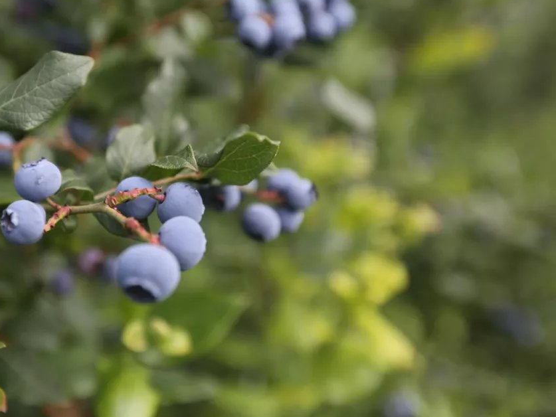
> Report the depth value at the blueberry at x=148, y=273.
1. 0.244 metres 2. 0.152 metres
1
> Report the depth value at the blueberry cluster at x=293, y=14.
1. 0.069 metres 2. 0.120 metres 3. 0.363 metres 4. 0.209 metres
3
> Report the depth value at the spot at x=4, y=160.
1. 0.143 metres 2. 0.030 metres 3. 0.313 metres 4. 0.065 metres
3
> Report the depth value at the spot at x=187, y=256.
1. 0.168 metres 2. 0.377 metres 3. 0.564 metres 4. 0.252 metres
4
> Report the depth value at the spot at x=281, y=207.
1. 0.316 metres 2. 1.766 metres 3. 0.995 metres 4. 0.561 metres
1
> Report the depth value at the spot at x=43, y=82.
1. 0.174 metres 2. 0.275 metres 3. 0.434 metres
2
